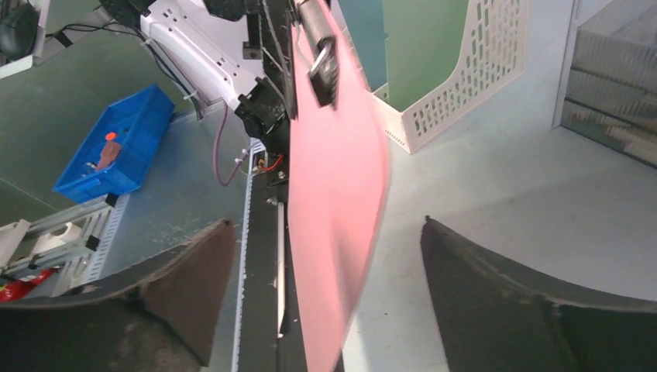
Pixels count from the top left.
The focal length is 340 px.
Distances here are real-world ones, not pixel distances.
How much distance lies between the point at (149, 343) and the point at (404, 295), point to point?
Answer:
They're about 39.0 cm apart.
How much distance lies between the point at (105, 200) and the point at (83, 204), point to point?
Answer:
They're about 8.3 cm apart.
How much distance lies between the point at (213, 291) and the point at (106, 131), point to point?
Answer:
They're about 104.1 cm apart.
Camera-to-point at (84, 225) range?
Answer:
Estimated at 79.8 cm.
Camera distance of the point at (105, 200)?
Answer:
Looks like 78.7 cm.
What's nearer the camera in this picture, the point at (149, 343) or the point at (83, 204)?
Answer:
The point at (149, 343), I think.
Find the depth of the point at (404, 295).
Answer:
The depth is 42.9 cm.
Who is nearer to the camera, the point at (106, 131) or the point at (213, 291)?
Answer:
The point at (213, 291) is closer.
